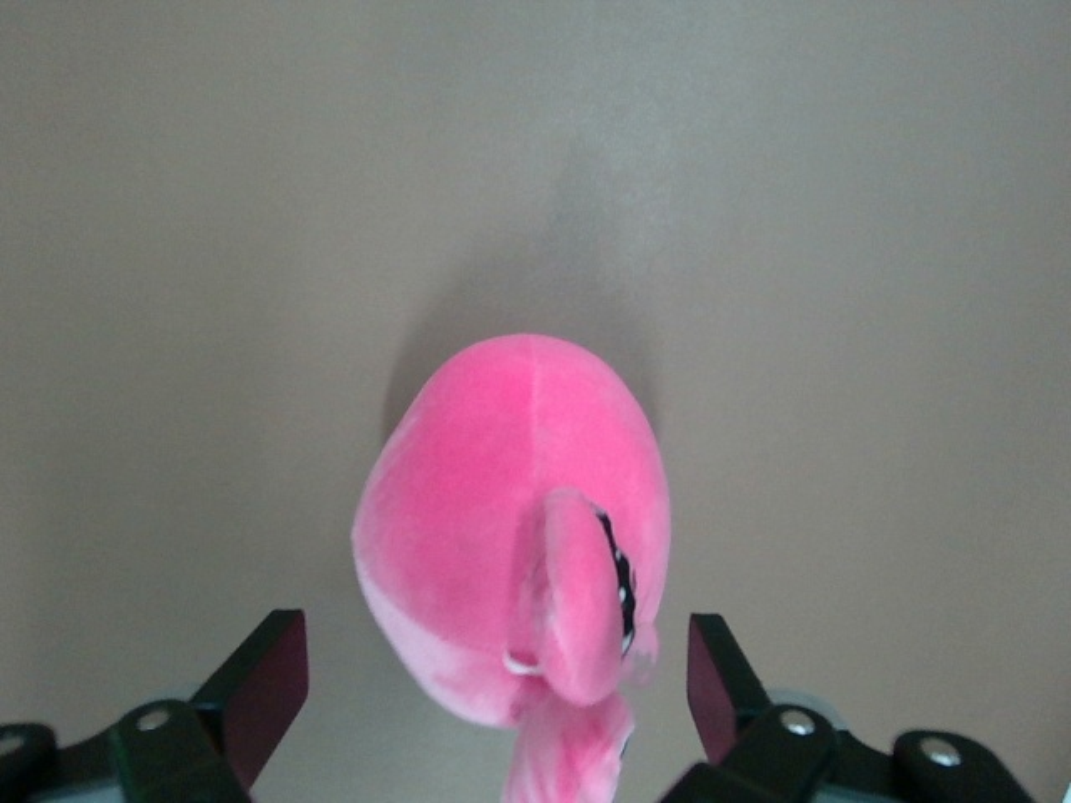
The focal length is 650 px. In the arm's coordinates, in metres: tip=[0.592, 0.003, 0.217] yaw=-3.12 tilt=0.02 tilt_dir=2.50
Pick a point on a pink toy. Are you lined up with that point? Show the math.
Pink toy: at (511, 527)
Spot straight below the gripper: (508, 573)
Gap right in the image ~ 0.001 m
Gap up in the image ~ 0.015 m
Image right, in the arm's axes = (cos(yaw), sin(yaw)) = (cos(-3.12), sin(-3.12)) = (-1.000, -0.022)
Image up, in the arm's axes = (-sin(yaw), cos(yaw)) = (0.022, -1.000)
Move = gap right * image right + gap up * image up = 0.001 * (-1.000, -0.022) + 0.015 * (0.022, -1.000) = (-0.001, -0.015) m
Target = tip + move = (0.592, 0.003) + (-0.001, -0.015) = (0.591, -0.012) m
Length of the move = sqrt((-0.001)**2 + (-0.015)**2) = 0.015 m
Lined up (within 0.02 m)? 0.015 < 0.02, so yes
